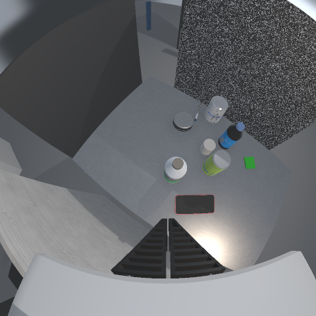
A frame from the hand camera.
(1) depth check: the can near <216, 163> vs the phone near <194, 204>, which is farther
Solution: The phone.
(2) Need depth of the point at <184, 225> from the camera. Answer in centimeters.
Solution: 47.9cm.
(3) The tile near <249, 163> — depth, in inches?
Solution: 21.2in.
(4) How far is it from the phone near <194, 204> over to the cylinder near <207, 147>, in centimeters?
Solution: 21.3cm.
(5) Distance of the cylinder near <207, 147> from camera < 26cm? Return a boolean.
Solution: False
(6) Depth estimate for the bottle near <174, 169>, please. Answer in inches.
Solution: 15.8in.
